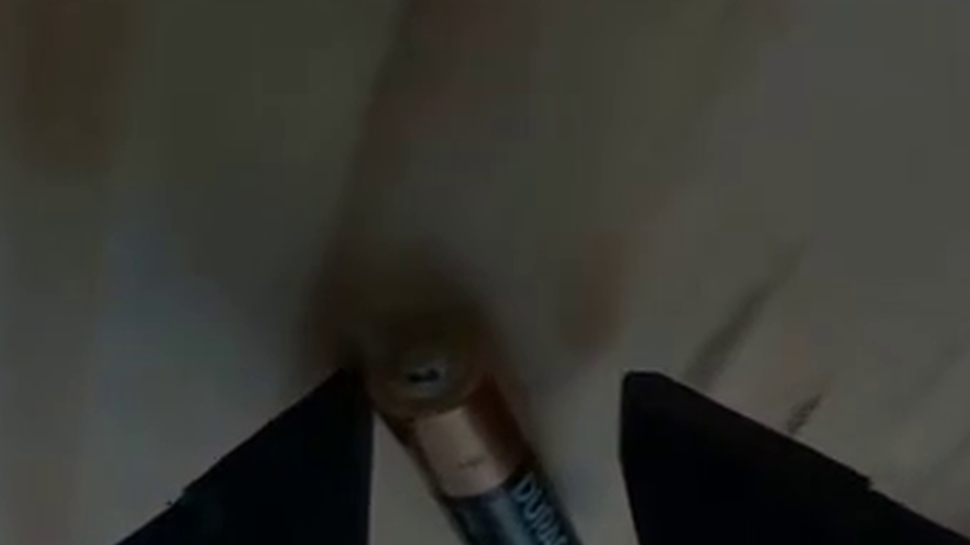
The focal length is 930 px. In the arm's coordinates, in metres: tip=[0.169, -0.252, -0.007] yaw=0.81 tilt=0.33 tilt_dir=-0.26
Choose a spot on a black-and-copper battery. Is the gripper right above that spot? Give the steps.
Black-and-copper battery: pixel (469, 486)
Spot straight below the gripper: (493, 407)
Offset right in the image ≈ -0.005 m
Offset up in the image ≈ -0.003 m
Image right, in the arm's axes = (cos(yaw), sin(yaw)) = (cos(0.81), sin(0.81)) = (0.689, 0.724)
Image up, in the arm's axes = (-sin(yaw), cos(yaw)) = (-0.724, 0.689)
Move = offset right * image right + offset up * image up = -0.005 * (0.689, 0.724) + (-0.003) * (-0.724, 0.689) = (-0.001, -0.006) m
Target = tip + move = (0.169, -0.252) + (-0.001, -0.006) = (0.168, -0.258) m
Length of the move = sqrt((-0.001)^2 + (-0.006)^2) = 0.006 m
Lined up (within 0.02 m)? 0.006 < 0.02, so yes
